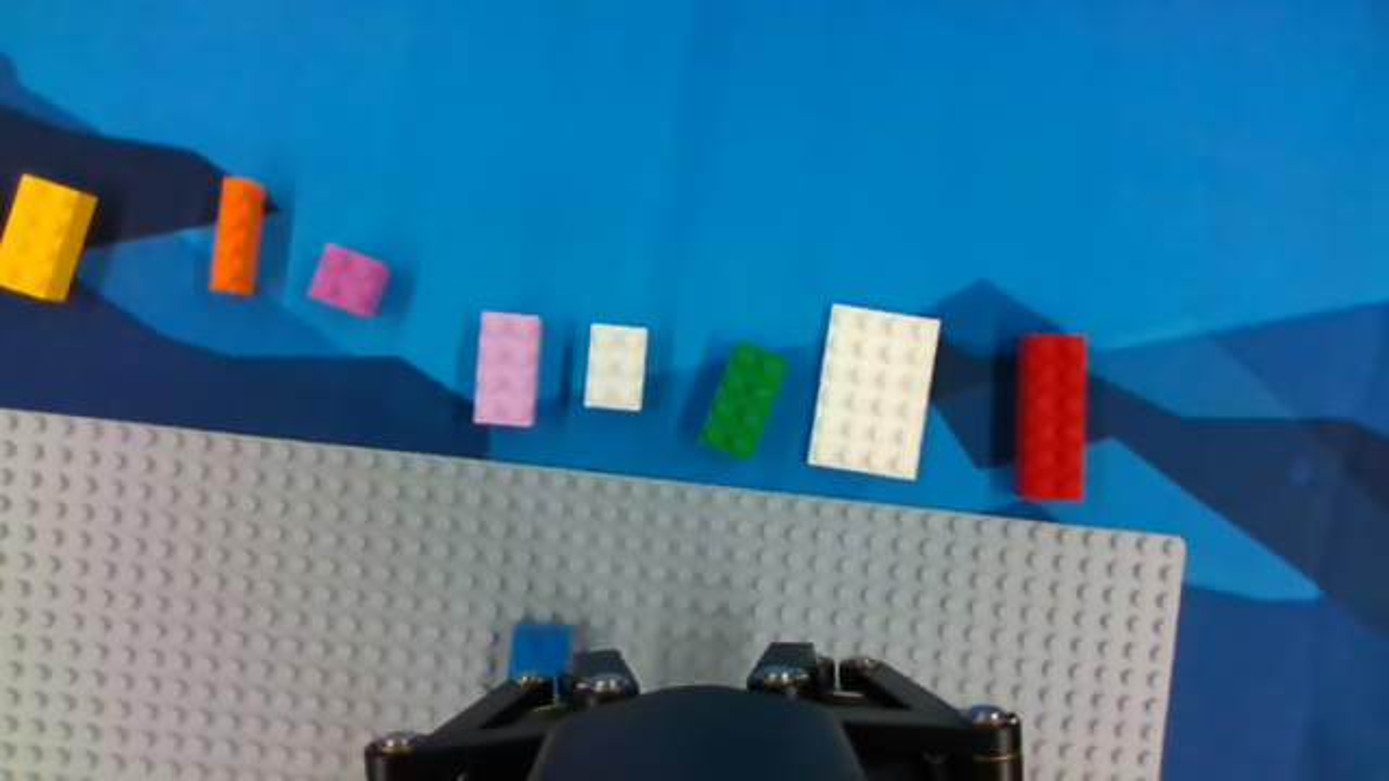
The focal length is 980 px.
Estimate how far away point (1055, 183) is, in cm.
29.5
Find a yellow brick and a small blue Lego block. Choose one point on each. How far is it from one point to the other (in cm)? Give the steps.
Yellow brick: at (51, 215), depth ≈ 27.6 cm
Small blue Lego block: at (537, 638), depth ≈ 28.0 cm
Gap across the image ≈ 18.2 cm
Depth gap = 28.0 - 27.6 = 0.4 cm
Total distance = √(gap across the image² + depth gap²) = √(18.2² + 0.4²) = 18.2 cm
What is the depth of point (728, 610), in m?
0.292
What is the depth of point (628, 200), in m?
0.291
